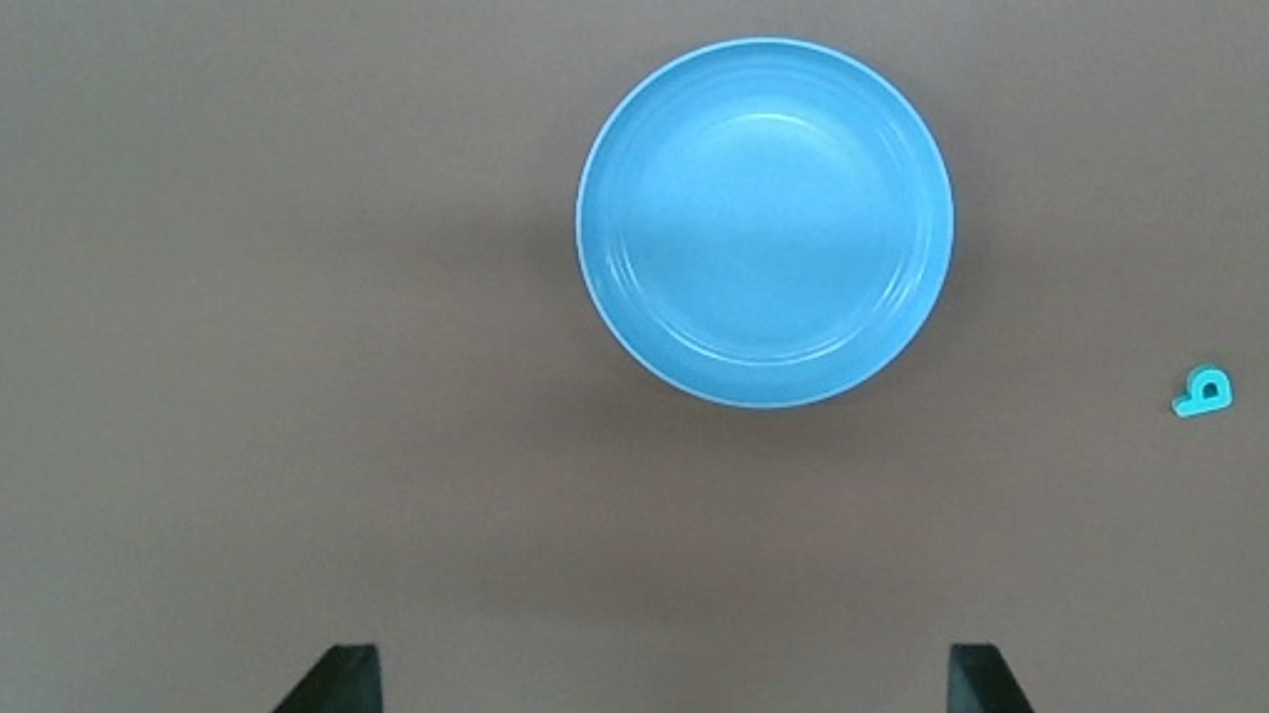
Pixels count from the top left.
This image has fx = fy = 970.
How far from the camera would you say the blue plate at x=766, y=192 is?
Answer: Approx. 51.8cm.
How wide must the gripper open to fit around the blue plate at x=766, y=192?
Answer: Approx. 19.6cm.
